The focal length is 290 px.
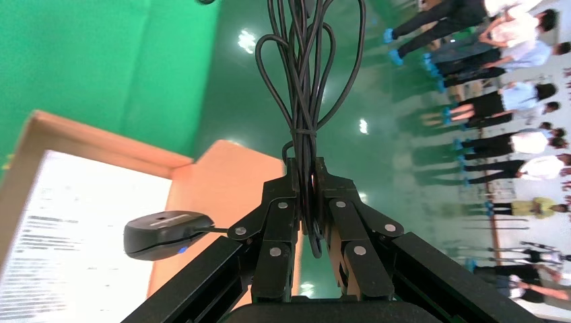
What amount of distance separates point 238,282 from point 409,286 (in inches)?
2.11

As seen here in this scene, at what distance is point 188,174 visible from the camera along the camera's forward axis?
0.394 metres

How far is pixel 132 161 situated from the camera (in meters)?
0.382

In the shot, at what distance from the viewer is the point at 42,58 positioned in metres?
0.325

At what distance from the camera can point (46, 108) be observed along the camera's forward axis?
321 mm

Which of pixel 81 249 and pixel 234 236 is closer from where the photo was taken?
pixel 234 236

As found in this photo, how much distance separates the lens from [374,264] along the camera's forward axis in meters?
0.081

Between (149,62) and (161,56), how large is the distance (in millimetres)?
25

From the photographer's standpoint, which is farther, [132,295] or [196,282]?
[132,295]

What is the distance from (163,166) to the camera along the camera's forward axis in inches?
16.25

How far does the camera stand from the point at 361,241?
0.091m

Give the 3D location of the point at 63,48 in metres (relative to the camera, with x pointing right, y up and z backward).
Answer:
(-0.264, 0.138, -0.342)

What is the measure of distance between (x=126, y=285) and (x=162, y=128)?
8.35 inches

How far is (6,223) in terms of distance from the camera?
0.911ft

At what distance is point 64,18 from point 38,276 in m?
0.293

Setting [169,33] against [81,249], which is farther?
[169,33]

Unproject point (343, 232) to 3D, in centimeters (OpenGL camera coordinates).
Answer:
(1.8, -2.2, -9.6)

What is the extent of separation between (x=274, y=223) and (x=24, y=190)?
12.62 inches

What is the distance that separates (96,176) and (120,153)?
40 mm

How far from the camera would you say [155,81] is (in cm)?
42.9

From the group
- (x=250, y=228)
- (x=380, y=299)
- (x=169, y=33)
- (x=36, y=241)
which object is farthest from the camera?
(x=169, y=33)

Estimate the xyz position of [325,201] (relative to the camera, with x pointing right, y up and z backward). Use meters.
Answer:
(0.016, -0.015, -0.121)

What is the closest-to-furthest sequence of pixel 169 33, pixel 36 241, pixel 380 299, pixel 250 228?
pixel 380 299, pixel 250 228, pixel 36 241, pixel 169 33
